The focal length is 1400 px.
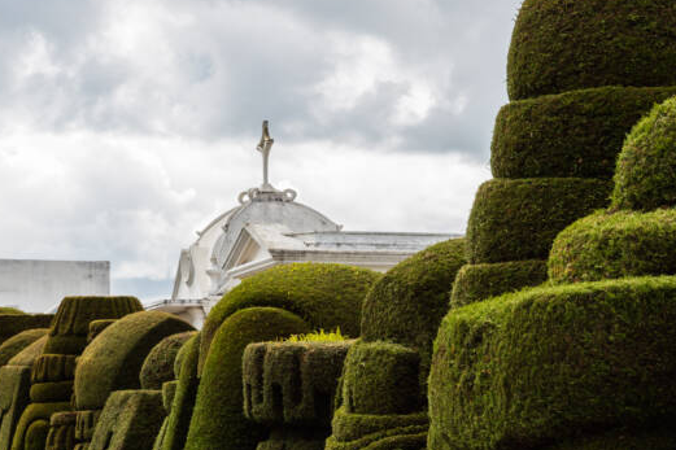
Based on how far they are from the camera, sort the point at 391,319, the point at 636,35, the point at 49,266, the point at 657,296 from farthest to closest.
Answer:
the point at 49,266
the point at 391,319
the point at 636,35
the point at 657,296

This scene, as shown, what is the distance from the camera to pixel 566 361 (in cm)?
840

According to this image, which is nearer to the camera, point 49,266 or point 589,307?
point 589,307

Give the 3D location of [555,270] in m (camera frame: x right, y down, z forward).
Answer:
(1.50, 0.31, 9.58)

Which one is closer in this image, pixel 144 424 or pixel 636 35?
pixel 636 35

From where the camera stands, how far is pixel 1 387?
88.8 feet

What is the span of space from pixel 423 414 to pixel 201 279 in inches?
1256

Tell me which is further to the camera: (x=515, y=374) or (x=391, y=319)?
(x=391, y=319)

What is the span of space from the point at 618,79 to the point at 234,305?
295 inches

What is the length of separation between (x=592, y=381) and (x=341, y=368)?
262 inches

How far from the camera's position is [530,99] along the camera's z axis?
1112 cm

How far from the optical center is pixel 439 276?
13277 millimetres

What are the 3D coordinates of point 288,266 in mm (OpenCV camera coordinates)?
(-623, 528, 17839)

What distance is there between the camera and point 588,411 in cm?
838

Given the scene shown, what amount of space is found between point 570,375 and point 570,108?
9.98 ft

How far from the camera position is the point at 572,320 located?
8416 mm

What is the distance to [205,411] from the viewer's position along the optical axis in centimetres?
1635

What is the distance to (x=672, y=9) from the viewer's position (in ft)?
36.3

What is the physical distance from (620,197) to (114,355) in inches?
579

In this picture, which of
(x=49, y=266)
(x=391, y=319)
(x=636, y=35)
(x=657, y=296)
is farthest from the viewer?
(x=49, y=266)

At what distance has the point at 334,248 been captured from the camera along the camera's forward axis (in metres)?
33.8

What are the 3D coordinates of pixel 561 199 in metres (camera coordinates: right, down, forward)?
(1.71, -0.20, 10.67)

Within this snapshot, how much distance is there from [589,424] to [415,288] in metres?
4.92
